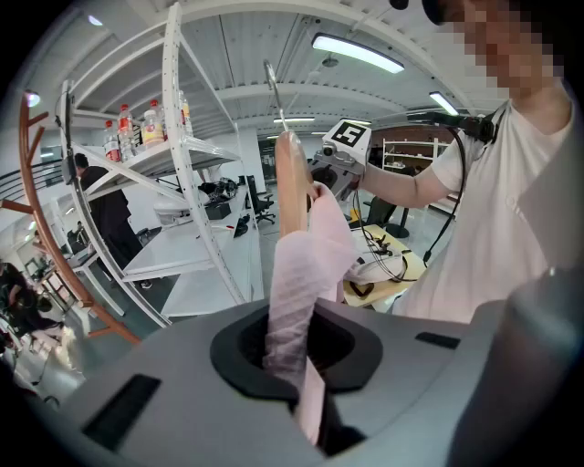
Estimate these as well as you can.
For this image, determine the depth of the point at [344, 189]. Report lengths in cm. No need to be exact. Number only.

24

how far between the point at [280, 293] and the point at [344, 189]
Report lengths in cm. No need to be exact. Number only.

22

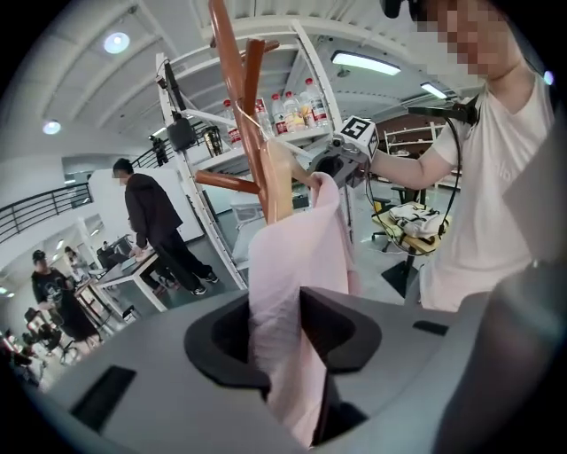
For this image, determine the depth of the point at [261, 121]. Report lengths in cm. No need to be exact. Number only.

43

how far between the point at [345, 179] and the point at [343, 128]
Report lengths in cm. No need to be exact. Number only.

13

